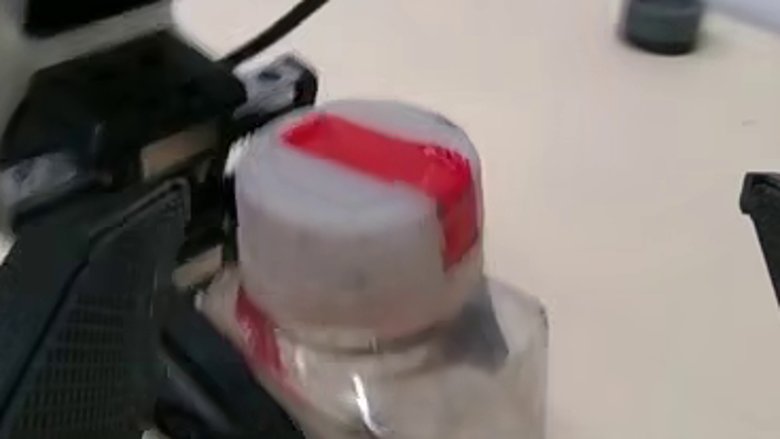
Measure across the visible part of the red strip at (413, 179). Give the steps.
Real size ≈ 3.2 cm
Opposite edges: (330, 115), (478, 229)
Size in the image = √((478 - 330)² + (229 - 115)²) = 187 px
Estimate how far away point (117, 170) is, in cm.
16.9
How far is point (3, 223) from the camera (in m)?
0.186
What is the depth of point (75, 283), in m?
0.072
